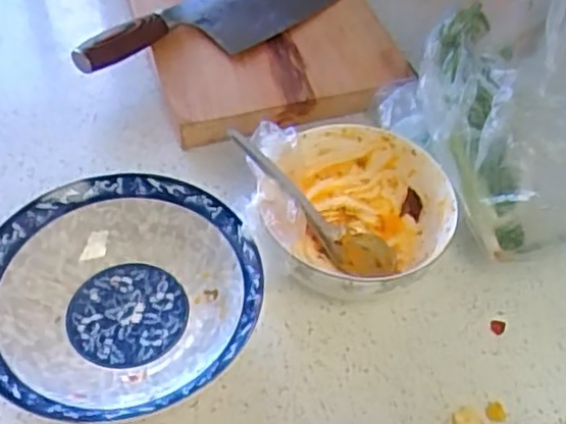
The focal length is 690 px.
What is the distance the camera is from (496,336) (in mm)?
541

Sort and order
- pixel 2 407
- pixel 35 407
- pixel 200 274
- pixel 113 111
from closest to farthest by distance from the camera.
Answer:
pixel 35 407 → pixel 2 407 → pixel 200 274 → pixel 113 111

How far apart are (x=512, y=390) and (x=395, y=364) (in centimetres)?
9.2

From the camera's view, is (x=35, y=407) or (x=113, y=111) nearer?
(x=35, y=407)

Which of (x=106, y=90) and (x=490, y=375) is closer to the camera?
(x=490, y=375)

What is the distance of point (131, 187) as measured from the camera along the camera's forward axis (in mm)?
553

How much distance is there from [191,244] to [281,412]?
149 mm

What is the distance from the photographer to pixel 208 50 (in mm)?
687

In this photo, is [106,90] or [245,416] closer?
[245,416]

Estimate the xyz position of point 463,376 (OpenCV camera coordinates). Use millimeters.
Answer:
(140, 127, 524)

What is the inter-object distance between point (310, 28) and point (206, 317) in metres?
0.35

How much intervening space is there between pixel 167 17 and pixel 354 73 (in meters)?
0.20

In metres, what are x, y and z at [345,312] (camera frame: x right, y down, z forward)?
(0.050, 0.081, 0.550)

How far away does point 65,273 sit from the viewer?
539mm

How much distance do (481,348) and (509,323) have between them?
3.2 cm

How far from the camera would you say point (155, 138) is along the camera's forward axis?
65.7 centimetres

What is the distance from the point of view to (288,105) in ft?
2.13

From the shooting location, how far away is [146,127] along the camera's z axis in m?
0.66

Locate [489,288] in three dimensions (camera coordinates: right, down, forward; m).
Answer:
(0.174, 0.065, 0.571)

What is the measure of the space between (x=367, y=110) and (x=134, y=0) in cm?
32.1

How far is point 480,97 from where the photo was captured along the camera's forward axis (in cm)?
57.4

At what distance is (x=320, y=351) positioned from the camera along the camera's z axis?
52.6cm

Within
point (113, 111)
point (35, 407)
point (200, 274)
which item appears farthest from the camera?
point (113, 111)
